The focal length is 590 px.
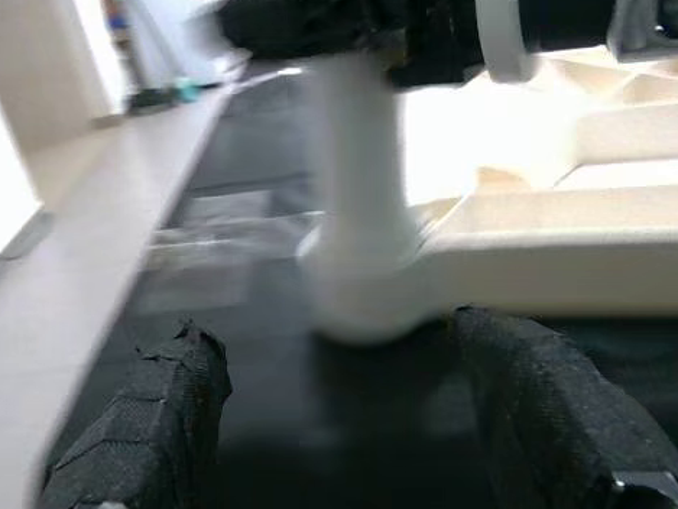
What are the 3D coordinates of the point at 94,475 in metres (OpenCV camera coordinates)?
(-0.027, 0.024, 0.062)

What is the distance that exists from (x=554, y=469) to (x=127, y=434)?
50 mm

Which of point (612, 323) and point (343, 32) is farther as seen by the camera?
point (612, 323)

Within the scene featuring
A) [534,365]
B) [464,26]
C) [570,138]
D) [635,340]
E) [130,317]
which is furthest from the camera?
[570,138]

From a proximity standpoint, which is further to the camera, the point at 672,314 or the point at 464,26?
the point at 672,314

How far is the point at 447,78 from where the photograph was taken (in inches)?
7.90

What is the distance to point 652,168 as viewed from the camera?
36.5 cm

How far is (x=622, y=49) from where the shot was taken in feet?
0.553

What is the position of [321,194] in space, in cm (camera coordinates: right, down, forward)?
(-0.8, -2.6, 26.4)

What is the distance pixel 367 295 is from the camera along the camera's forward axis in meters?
0.263

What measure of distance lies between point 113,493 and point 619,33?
168 mm

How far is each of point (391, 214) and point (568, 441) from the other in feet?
0.638

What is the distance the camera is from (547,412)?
7.2cm

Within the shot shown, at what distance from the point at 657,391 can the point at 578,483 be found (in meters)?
0.174

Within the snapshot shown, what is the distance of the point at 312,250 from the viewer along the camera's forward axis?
0.276 metres

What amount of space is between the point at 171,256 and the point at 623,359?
9.62 inches

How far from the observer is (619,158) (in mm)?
377

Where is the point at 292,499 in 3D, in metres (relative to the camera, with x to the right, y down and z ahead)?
(-0.016, 0.088, 0.207)

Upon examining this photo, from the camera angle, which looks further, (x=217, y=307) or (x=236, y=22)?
(x=217, y=307)

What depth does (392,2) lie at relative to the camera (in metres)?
0.180

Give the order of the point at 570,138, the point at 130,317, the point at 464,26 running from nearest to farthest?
the point at 464,26, the point at 130,317, the point at 570,138

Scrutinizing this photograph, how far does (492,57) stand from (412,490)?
0.475 feet

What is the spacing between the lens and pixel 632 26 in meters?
0.163
